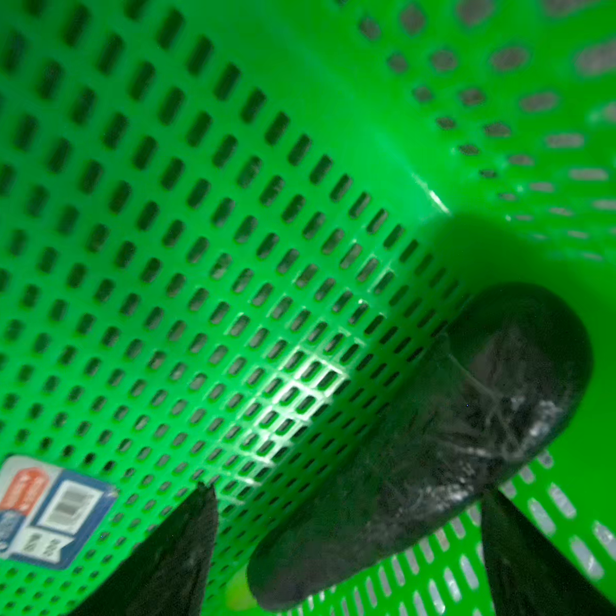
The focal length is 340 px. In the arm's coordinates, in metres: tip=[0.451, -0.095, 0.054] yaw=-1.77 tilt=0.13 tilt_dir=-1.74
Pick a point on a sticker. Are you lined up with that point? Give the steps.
Sticker: pixel (43, 509)
Where the gripper would land: (342, 408)
Error right in the image: about -0.109 m
Error up in the image: about -0.027 m
Image right, in the arm's axes = (cos(yaw), sin(yaw)) = (cos(-1.77), sin(-1.77)) = (-0.198, -0.980)
Image up, in the arm's axes = (-sin(yaw), cos(yaw)) = (0.980, -0.198)
Move = error right * image right + error up * image up = -0.109 * (-0.198, -0.980) + (-0.027) * (0.980, -0.198) = (-0.005, 0.112) m
Goal = tip + move = (0.451, -0.095) + (-0.005, 0.112) = (0.446, 0.017) m
Length of the move = sqrt((-0.005)^2 + 0.112^2) = 0.112 m
Lined up (within 0.02 m)? 0.112 >= 0.02, so no
